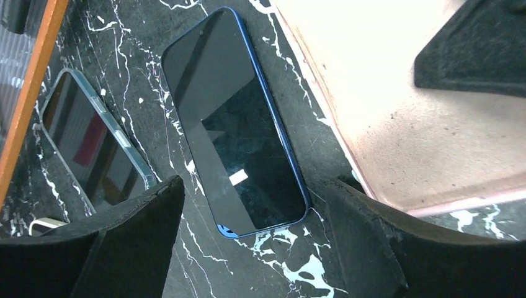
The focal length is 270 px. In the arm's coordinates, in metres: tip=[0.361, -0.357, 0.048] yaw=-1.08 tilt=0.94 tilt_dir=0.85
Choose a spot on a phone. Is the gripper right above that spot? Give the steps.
Phone: pixel (254, 189)
Where the gripper would land: (270, 178)
Offset right in the picture: about -0.012 m
Offset up in the picture: about -0.007 m
Picture right, in the arm's axes = (cos(yaw), sin(yaw)) = (cos(-1.08), sin(-1.08)) = (0.471, -0.882)
Picture up, in the arm's axes = (-sin(yaw), cos(yaw)) = (0.882, 0.471)
Move = offset right * picture right + offset up * picture up = -0.012 * (0.471, -0.882) + (-0.007) * (0.882, 0.471) = (-0.012, 0.007) m
Target = tip + move = (0.361, -0.357) + (-0.012, 0.007) = (0.349, -0.350) m
Distance to move = sqrt((-0.012)^2 + 0.007^2) = 0.014 m
Lined up (within 0.02 m)? 0.014 < 0.02, so yes
